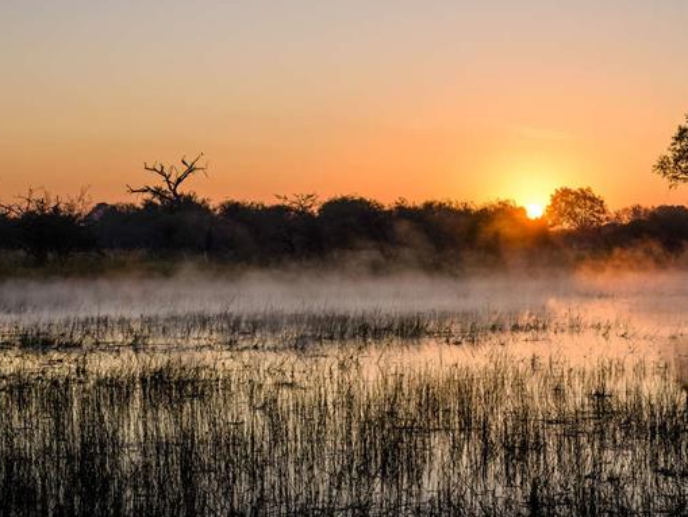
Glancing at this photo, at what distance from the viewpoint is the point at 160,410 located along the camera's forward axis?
43.9 feet

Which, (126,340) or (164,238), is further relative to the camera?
(164,238)

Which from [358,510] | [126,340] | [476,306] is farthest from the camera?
[476,306]

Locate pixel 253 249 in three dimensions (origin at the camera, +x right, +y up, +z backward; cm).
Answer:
(-470, 46, -5425)

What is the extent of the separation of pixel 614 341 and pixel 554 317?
21.0 ft

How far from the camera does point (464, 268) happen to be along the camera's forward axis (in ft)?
168

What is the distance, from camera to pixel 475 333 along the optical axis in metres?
24.0

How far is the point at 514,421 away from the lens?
39.9ft

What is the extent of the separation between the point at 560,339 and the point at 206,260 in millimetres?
25480

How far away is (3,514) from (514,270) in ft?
149

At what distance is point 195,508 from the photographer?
361 inches

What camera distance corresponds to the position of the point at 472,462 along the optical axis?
10.7 meters

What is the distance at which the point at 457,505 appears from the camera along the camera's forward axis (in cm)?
924

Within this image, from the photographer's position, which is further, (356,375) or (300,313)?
(300,313)

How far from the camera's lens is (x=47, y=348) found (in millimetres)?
20546

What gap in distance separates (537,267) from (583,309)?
22.8 m

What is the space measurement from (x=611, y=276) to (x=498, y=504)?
1733 inches

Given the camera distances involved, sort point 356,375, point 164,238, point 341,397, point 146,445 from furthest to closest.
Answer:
point 164,238
point 356,375
point 341,397
point 146,445

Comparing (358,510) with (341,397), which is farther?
(341,397)

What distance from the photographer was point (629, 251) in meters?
63.6

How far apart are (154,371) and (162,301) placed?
727 inches

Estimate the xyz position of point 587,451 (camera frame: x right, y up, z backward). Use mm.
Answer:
(2541, -2012, -11024)

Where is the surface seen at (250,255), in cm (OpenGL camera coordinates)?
(-457, 17, -5119)
